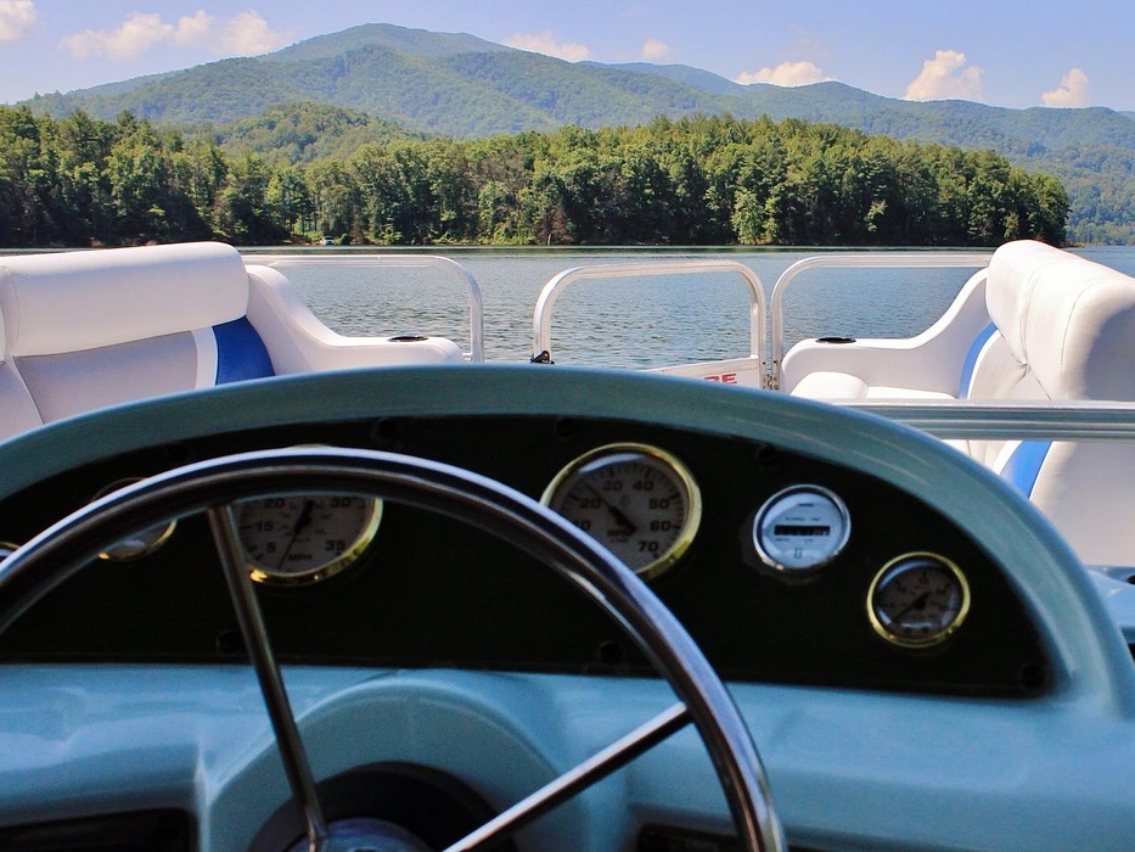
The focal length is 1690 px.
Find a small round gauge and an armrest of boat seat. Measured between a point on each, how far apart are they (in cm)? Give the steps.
Small round gauge: pixel (630, 503), depth ≈ 111.1 cm
Armrest of boat seat: pixel (321, 341), depth ≈ 334.3 cm
Gap across the image ≈ 75.0 cm
Depth gap = 334.3 - 111.1 = 223.2 cm
Distance = √(gap across the image² + depth gap²) = √(75.0² + 223.2²) = 235.5 cm
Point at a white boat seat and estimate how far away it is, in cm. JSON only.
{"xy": [150, 328], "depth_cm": 290.3}
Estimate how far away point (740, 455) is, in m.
1.116
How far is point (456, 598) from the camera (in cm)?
110.5
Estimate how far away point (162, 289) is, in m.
2.928
